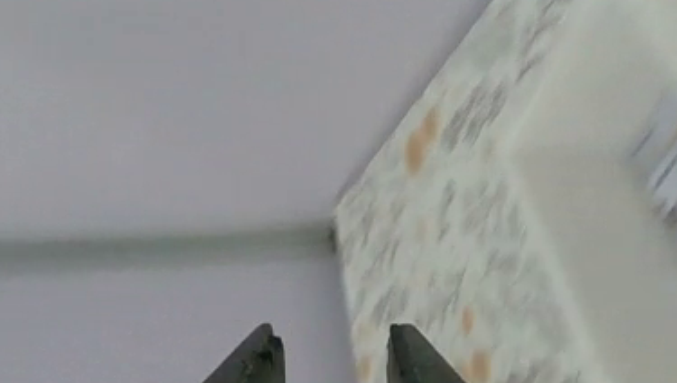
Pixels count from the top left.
In the comparison between the spot at pixel [616, 233] and the spot at pixel [385, 317], the closer to the camera is the spot at pixel [616, 233].
Looking through the camera, the spot at pixel [484, 221] is about 22.3 inches away.
The depth of the spot at pixel [338, 373] is 36.5 inches.
The actual distance between the spot at pixel [674, 149] and the spot at pixel [374, 0] is close to 9.8 inches.
